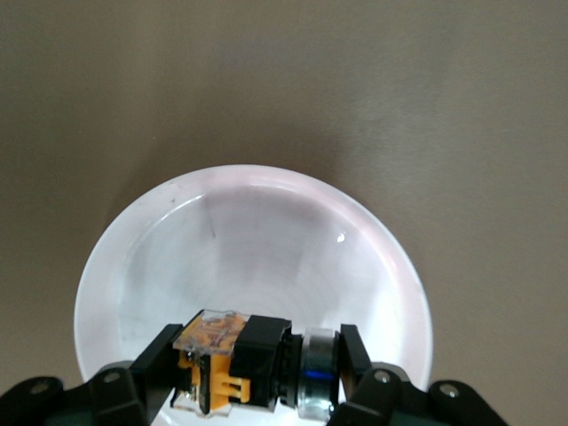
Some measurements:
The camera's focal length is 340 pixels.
what is distance between point (421, 173) and point (489, 27)
(in centimeters) No need to be exact. Digits only. -> 8
Quick one: depth of point (189, 187) in centimeters? No need to be exact. Digits only. -> 17
what is distance of point (421, 173) to the camera
(in centimeters) No need to be exact. Digits only. -> 18
Depth of point (1, 309) from the viewer in centimeters? No need to be exact. Digits only. -> 20
At what distance from the camera does point (489, 27) appear in centimeters? No need to be exact. Digits only. -> 16
